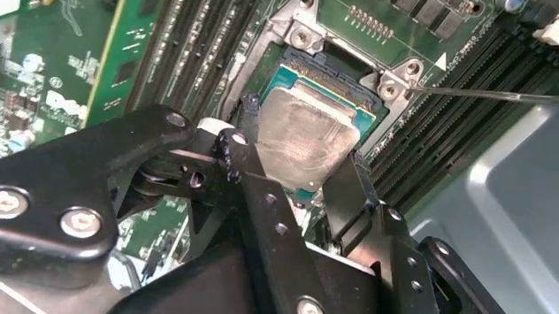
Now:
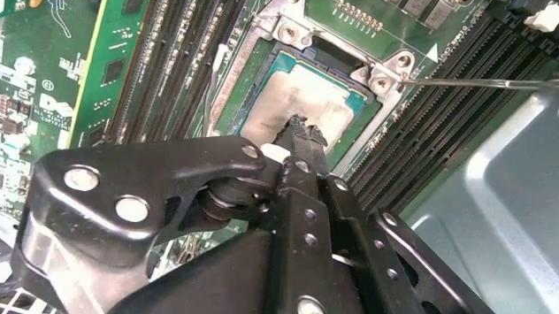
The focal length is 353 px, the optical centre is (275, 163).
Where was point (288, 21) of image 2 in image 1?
[301, 26]
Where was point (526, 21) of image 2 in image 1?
[535, 34]
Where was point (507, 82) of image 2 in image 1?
[517, 96]
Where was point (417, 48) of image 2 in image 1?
[426, 56]
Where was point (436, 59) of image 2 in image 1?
[444, 68]
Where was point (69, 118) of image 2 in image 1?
[76, 116]
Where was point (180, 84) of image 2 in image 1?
[190, 85]
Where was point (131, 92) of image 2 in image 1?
[140, 92]
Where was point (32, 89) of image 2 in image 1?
[40, 86]
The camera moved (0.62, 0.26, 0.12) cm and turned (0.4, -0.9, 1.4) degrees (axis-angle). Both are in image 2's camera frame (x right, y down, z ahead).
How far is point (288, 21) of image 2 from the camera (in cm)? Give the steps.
Same point in image 1: (301, 26)
Lens distortion: small
Corrected for the turn = (301, 26) rotated by (-0.4, 0.9, -1.4) degrees = (303, 28)
Parallax in x = 303 − 288 = 15 px
Pixels from centre = 303 − 275 = 28 px
Depth = (focal length × move right − pixels from centre × move ahead) / parallax = (353 × 0.62 − 28 × 0.12) / 15 = (218.86 − 3.36) / 15 = 215.5 / 15 = 14.4 cm
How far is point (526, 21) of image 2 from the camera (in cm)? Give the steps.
Same point in image 1: (535, 34)
Lens distortion: small
Corrected for the turn = (535, 34) rotated by (-0.4, 0.9, -1.4) degrees = (540, 29)
Parallax in x = 540 − 526 = 14 px
Pixels from centre = 540 − 275 = 265 px
Depth = (focal length × move right − pixels from centre × move ahead) / parallax = (353 × 0.62 − 265 × 0.12) / 14 = (218.86 − 31.8) / 14 = 187.06 / 14 = 13.4 cm
